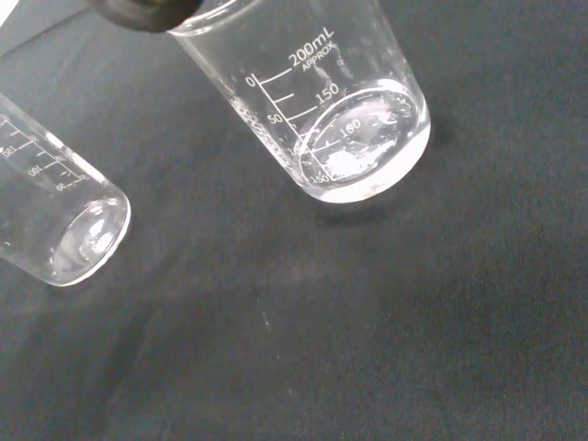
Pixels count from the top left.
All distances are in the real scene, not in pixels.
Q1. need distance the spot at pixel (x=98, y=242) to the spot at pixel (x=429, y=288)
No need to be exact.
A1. 18 centimetres

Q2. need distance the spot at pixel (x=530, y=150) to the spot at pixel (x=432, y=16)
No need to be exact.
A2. 10 centimetres

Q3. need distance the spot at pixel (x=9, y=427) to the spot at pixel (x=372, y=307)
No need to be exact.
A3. 18 centimetres

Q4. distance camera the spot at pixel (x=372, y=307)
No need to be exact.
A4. 19 centimetres

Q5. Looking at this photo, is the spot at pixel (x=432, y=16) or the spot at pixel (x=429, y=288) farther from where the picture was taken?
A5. the spot at pixel (x=432, y=16)

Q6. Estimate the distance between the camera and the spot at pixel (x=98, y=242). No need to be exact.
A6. 29 centimetres

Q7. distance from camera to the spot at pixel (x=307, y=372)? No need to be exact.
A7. 19 centimetres

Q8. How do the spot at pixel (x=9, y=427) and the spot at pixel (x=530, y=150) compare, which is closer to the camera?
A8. the spot at pixel (x=530, y=150)

